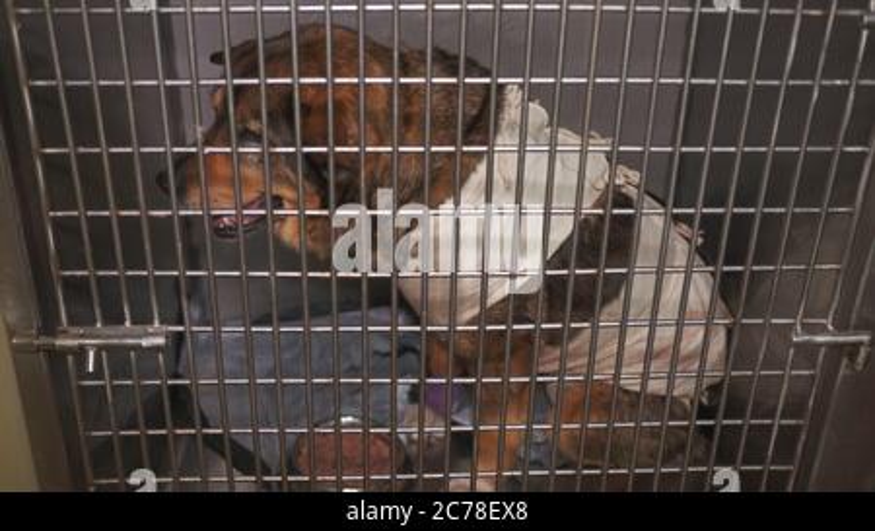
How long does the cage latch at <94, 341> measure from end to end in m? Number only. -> 0.14
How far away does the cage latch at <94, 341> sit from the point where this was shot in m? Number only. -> 1.34
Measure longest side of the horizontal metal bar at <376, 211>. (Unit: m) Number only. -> 0.74
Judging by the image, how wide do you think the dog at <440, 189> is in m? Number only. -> 0.23
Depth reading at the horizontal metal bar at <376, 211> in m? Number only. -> 1.32
